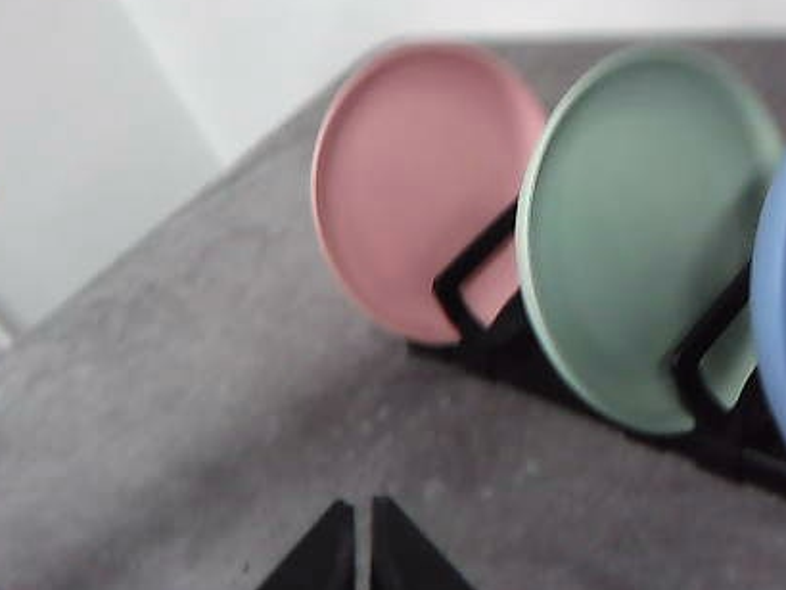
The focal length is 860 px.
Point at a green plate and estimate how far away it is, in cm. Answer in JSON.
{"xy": [652, 169], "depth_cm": 45.8}
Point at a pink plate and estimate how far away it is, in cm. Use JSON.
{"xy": [430, 133], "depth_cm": 58.2}
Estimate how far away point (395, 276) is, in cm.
57.2
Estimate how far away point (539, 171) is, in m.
0.40
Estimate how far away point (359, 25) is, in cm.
115.2
